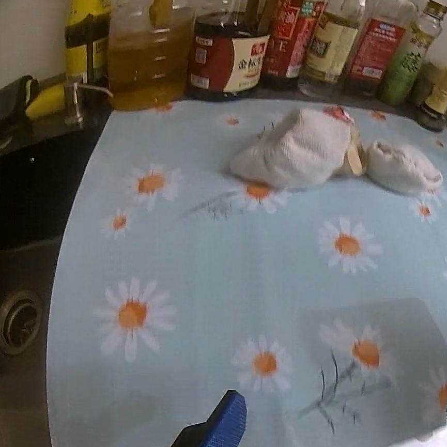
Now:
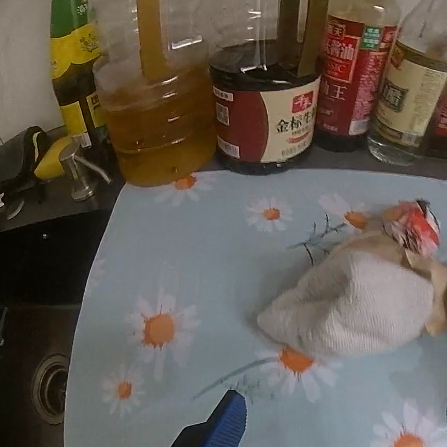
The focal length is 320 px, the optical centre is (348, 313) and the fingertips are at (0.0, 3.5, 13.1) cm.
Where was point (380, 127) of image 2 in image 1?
[308, 71]
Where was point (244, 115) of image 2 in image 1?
[218, 55]
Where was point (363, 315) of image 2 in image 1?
[308, 131]
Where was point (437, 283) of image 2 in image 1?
[353, 135]
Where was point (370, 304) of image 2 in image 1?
[312, 125]
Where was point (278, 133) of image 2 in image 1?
[239, 69]
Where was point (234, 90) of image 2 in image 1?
[214, 37]
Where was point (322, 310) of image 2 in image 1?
[280, 138]
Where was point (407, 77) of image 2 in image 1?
[330, 33]
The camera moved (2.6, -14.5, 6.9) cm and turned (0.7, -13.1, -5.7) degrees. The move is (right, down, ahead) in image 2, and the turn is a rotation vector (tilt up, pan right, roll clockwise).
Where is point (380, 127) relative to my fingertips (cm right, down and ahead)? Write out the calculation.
In image 1: (308, 71)
Lens distortion: too large to triangulate
Depth by eye: about 28.2 cm
Right of the camera: about 3.1 cm
Down from the camera: about -18.7 cm
From the fingertips = (right, down, depth) - fingertips = (3.1, -18.7, 28.2) - (0.0, 3.5, 13.1) = (3.1, -22.2, 15.1) cm
Is that point where the fingertips would close? no
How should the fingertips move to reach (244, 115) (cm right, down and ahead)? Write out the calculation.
In image 1: (218, 55)
Lens distortion: too large to triangulate
Depth by eye: about 21.8 cm
Right of the camera: about -8.6 cm
Down from the camera: about -16.4 cm
From the fingertips = (right, down, depth) - fingertips = (-8.6, -16.4, 21.8) - (0.0, 3.5, 13.1) = (-8.6, -19.9, 8.7) cm
Is that point where the fingertips would close? no
